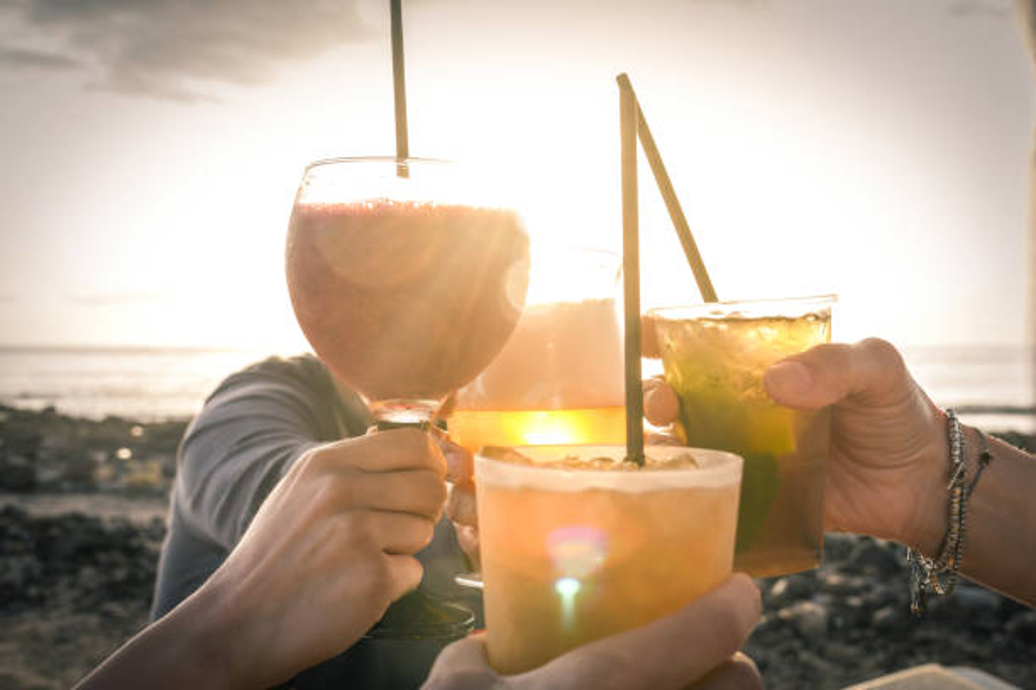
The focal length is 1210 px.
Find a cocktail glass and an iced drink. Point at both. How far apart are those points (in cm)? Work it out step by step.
Cocktail glass: pixel (403, 300), depth ≈ 46.3 cm
Iced drink: pixel (752, 420), depth ≈ 51.6 cm
Gap across the image ≈ 15.2 cm
Depth gap = 51.6 - 46.3 = 5.3 cm
Distance = sqrt(gap across the image^2 + depth gap^2) = sqrt(15.2^2 + 5.3^2) = 16.1 cm
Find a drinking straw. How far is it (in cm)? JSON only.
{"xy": [632, 274], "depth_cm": 41.1}
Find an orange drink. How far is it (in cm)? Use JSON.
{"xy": [598, 543], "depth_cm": 36.2}
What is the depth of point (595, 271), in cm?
60.9
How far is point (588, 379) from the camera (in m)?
0.60
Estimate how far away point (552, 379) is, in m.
0.60
